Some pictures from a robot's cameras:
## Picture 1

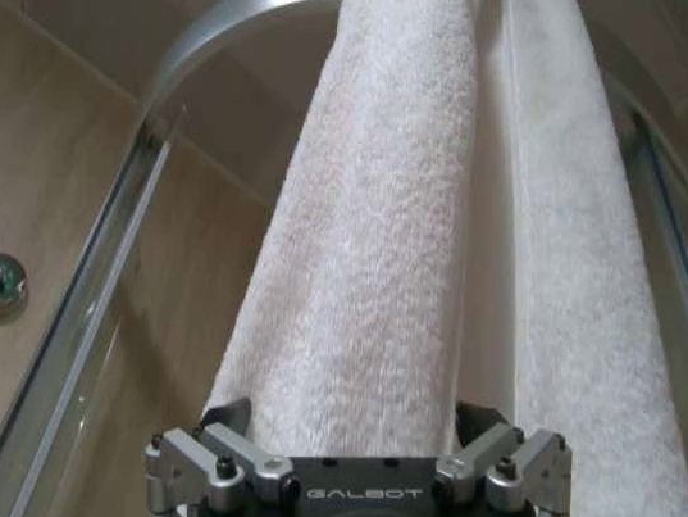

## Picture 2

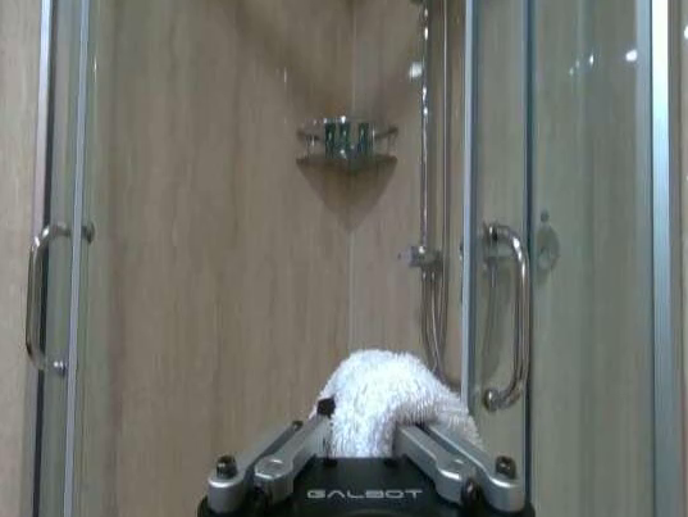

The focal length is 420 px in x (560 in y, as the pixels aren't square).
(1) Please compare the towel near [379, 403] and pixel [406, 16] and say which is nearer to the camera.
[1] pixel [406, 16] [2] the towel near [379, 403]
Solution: [2] the towel near [379, 403]
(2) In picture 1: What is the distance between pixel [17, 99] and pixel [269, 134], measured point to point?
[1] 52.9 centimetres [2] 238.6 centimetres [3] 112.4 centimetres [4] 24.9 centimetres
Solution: [1] 52.9 centimetres
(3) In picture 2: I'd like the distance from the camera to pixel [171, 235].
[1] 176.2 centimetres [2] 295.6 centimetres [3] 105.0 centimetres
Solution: [3] 105.0 centimetres
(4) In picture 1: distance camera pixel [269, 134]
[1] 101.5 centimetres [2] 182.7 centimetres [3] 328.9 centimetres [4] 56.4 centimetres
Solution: [1] 101.5 centimetres
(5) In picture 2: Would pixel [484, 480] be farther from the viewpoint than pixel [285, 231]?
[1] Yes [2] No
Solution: [2] No
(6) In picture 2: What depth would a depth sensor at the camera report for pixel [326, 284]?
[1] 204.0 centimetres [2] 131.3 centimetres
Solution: [2] 131.3 centimetres
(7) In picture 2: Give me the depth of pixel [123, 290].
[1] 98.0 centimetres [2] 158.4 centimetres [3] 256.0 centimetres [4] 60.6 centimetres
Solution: [1] 98.0 centimetres
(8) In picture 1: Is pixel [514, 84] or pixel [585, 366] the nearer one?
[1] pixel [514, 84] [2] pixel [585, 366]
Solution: [2] pixel [585, 366]
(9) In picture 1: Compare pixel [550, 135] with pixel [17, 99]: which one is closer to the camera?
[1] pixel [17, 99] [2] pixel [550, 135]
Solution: [2] pixel [550, 135]
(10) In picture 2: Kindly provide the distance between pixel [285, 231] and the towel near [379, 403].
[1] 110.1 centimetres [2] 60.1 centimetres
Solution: [1] 110.1 centimetres
